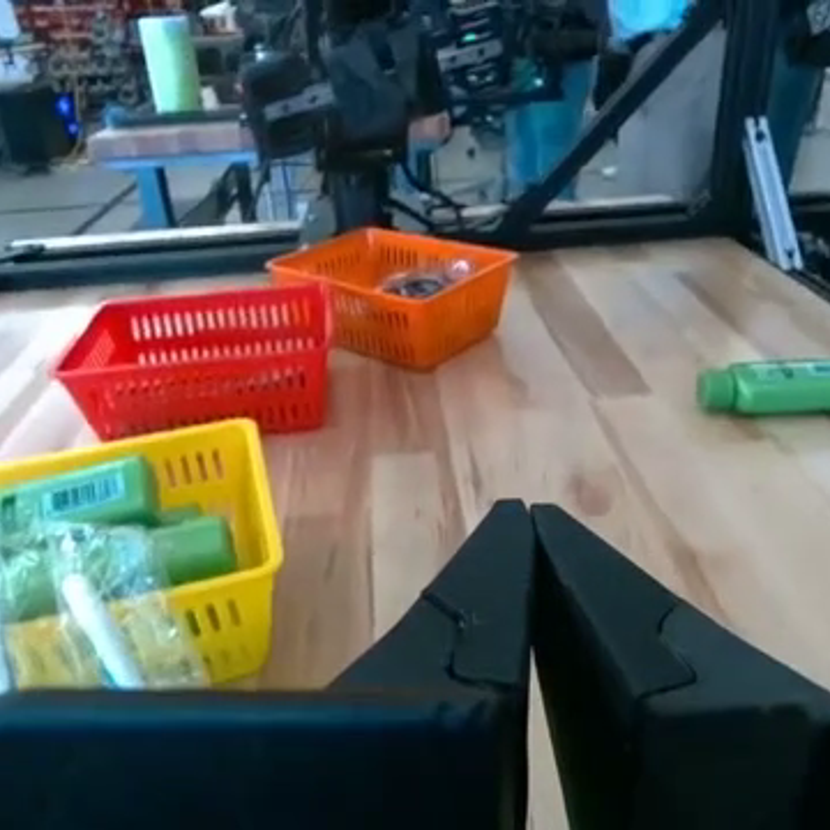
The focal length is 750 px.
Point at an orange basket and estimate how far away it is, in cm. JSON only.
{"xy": [402, 330], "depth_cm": 50.6}
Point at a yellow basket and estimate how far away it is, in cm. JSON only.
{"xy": [208, 462], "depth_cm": 34.2}
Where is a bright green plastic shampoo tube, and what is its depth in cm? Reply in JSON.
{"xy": [771, 388], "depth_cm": 43.6}
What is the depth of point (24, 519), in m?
0.29
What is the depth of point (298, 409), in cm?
44.8
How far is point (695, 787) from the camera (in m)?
0.05
